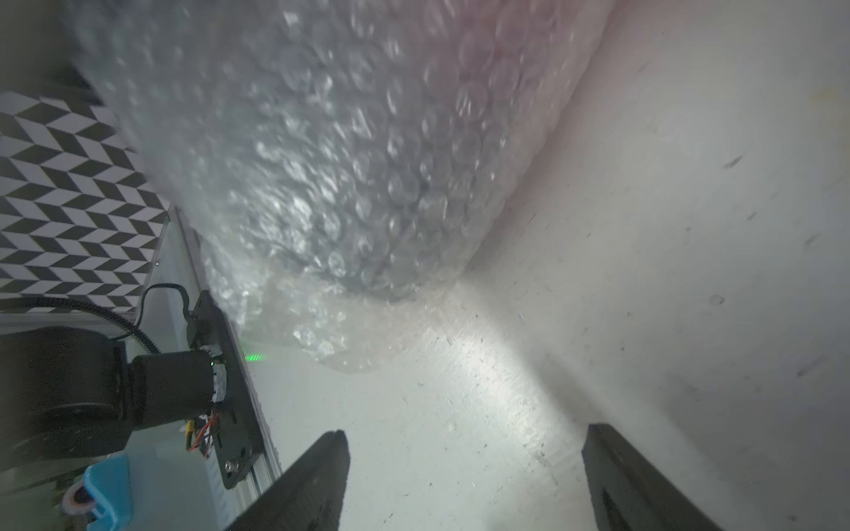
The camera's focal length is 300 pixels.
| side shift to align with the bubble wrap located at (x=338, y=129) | Left by 25 mm |
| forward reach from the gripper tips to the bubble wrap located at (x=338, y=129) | 17 mm |
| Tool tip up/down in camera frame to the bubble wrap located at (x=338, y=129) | Up |
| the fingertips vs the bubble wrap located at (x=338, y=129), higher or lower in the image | Lower |
